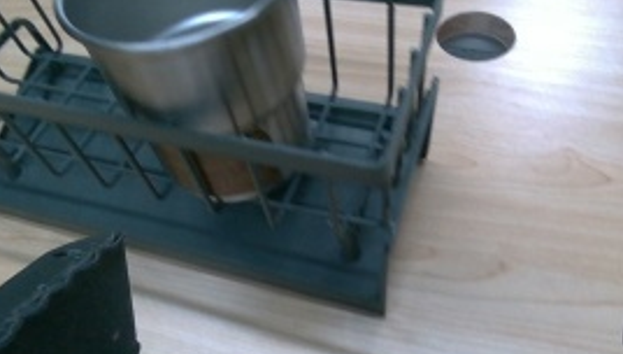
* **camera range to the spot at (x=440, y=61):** 12.5 inches
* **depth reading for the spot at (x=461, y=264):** 9.2 inches
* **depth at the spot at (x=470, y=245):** 9.4 inches
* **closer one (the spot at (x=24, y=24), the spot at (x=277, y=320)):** the spot at (x=277, y=320)
